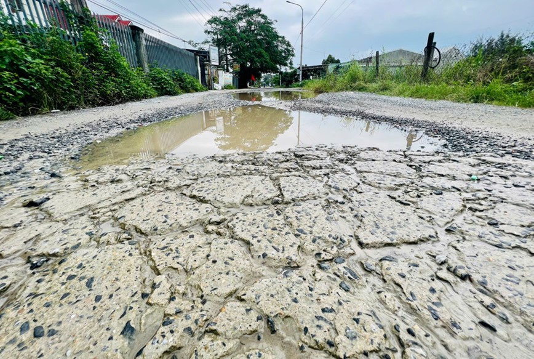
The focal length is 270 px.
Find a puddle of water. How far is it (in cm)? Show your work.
Position in the image: (248, 135)
Opposite edges: (85, 149), (435, 140)
Size in the image = sqrt((435 - 85)^2 + (149 - 140)^2) = 350 px
Real size: about 289.9 cm
Distance from the camera = focal length * real size / size in the image = 270 * 289.9 / 350 = 223.6 cm
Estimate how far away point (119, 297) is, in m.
1.192
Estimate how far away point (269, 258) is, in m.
1.273
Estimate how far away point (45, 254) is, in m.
1.273
